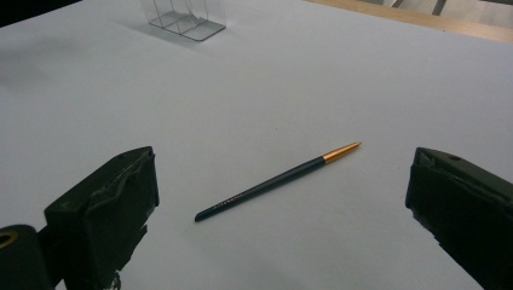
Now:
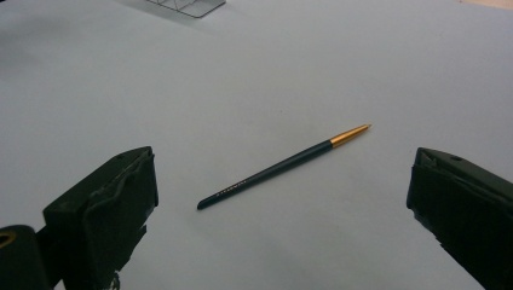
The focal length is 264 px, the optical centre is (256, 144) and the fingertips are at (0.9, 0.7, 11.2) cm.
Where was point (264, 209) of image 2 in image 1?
[259, 222]
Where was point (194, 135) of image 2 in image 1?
[192, 150]
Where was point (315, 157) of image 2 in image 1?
[308, 173]
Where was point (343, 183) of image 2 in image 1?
[335, 197]
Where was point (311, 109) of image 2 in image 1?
[305, 127]
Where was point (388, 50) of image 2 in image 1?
[378, 74]
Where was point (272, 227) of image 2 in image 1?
[267, 239]
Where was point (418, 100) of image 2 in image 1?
[405, 120]
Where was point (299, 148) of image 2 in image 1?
[293, 163]
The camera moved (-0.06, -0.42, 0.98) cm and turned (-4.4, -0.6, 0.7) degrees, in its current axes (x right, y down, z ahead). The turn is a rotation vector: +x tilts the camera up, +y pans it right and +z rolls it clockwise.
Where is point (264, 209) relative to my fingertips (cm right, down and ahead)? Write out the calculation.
Same point in image 1: (259, 222)
Lens distortion: small
Without the rotation = (259, 222) rotated by (4.4, 0.6, -0.7) degrees = (262, 200)
Shift in y = 200 − 209 = -9 px, too small to triangulate
Estimated depth ≈ 18.1 cm
Right of the camera = (x − centre x) × depth / focal length = (264 − 256) × 18.1 / 264 = 0.5 cm
Down from the camera = (y − centre y) × depth / focal length = (209 − 144) × 18.1 / 264 = 4.5 cm
Offset = (right, down, depth) − fingertips = (0.5, 4.5, 18.1) − (0.9, 0.7, 11.2) = (-0.4, 3.8, 6.9) cm
Between the fingers? no
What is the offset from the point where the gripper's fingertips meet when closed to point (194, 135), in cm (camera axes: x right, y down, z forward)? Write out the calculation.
Same point in image 1: (192, 150)
Lens distortion: small
Without the rotation = (192, 150) rotated by (4.4, 0.6, -0.7) degrees = (195, 130)
Shift in y = 130 − 135 = -5 px, too small to triangulate
Estimated depth ≈ 22.7 cm
Right of the camera = (x − centre x) × depth / focal length = (194 − 256) × 22.7 / 264 = -5.3 cm
Down from the camera = (y − centre y) × depth / focal length = (135 − 144) × 22.7 / 264 = -0.8 cm
Offset = (right, down, depth) − fingertips = (-5.3, -0.8, 22.7) − (0.9, 0.7, 11.2) = (-6.2, -1.5, 11.5) cm
Between the fingers? no
